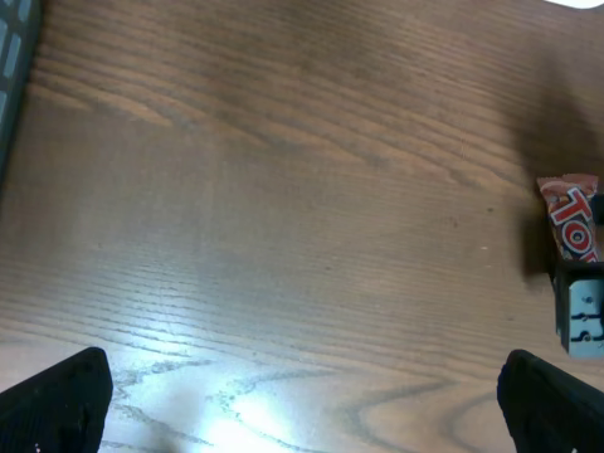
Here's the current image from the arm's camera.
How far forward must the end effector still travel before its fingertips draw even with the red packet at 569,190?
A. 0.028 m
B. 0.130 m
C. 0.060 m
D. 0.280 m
D. 0.280 m

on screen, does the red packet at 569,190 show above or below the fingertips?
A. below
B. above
B. above

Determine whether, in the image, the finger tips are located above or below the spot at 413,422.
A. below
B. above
B. above

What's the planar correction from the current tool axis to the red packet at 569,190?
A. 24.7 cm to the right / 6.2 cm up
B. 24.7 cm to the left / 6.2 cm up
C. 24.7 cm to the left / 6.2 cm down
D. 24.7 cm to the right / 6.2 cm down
D. 24.7 cm to the right / 6.2 cm down

